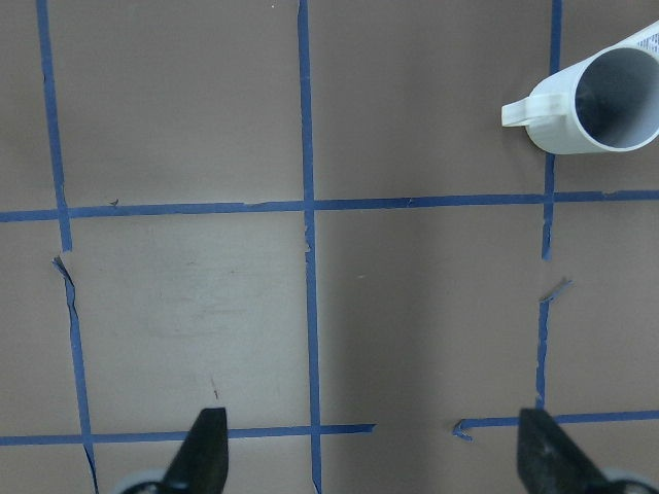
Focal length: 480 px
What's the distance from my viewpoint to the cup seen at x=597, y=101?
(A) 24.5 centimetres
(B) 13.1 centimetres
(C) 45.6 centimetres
(C) 45.6 centimetres

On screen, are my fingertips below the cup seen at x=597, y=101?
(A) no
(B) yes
(B) yes

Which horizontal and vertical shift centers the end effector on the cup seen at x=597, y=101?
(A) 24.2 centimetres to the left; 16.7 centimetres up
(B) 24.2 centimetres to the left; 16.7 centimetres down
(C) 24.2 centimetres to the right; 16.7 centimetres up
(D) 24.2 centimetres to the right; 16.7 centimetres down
(C) 24.2 centimetres to the right; 16.7 centimetres up

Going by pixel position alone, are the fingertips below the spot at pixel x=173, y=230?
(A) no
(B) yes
(B) yes

